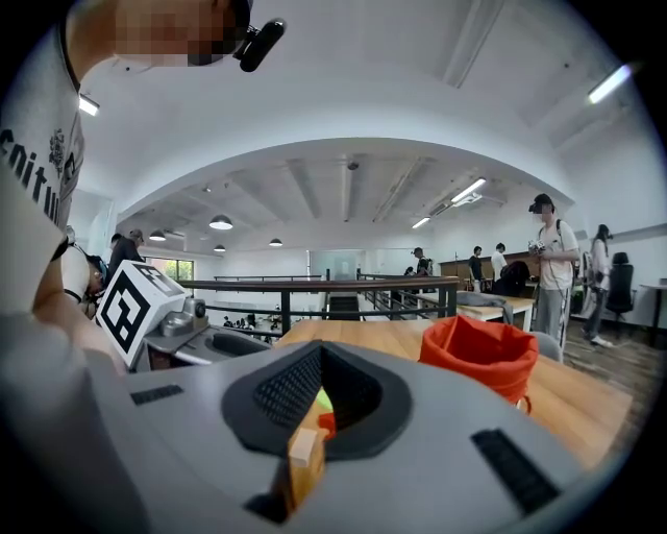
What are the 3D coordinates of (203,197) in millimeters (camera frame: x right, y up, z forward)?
(-3492, 1963, 3647)

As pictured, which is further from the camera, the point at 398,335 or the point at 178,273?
the point at 178,273

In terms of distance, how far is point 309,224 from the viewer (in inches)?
244.98

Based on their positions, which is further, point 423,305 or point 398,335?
point 423,305

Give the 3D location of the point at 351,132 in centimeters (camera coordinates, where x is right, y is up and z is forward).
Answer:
(21.9, 110.6, 107.0)

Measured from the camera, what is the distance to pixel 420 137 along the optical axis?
100.7 centimetres

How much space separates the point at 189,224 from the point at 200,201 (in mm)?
1434

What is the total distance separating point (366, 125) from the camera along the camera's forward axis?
1063mm

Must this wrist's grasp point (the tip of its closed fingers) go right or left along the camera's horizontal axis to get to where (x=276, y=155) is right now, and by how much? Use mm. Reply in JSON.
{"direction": "left", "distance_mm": 441}

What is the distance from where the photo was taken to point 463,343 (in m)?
0.23

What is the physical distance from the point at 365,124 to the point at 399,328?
5.184 feet

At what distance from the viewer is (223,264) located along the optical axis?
597.1 centimetres

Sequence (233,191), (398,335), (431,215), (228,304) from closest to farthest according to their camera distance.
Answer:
(398,335) → (233,191) → (431,215) → (228,304)

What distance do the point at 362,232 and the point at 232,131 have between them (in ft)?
18.03

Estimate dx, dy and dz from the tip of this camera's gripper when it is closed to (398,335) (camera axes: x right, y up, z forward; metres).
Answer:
(0.352, -0.274, 0.560)

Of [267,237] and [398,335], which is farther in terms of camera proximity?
[267,237]

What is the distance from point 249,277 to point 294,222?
2867mm

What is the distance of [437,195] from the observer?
3.97m

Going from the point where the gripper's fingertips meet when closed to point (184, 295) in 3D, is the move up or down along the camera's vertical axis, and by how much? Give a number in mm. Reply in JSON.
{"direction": "up", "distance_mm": 20}

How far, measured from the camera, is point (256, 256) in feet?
19.87

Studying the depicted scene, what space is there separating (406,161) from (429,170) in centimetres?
66.8

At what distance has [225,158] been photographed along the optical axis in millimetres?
1167

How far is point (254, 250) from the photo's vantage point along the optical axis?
19.920 feet

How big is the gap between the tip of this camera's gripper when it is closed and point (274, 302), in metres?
6.17

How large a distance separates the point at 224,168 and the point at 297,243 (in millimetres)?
4880

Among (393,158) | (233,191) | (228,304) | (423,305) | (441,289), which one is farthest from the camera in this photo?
(228,304)

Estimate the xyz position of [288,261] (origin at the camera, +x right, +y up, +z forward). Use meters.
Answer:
(-1.463, 0.182, 6.076)
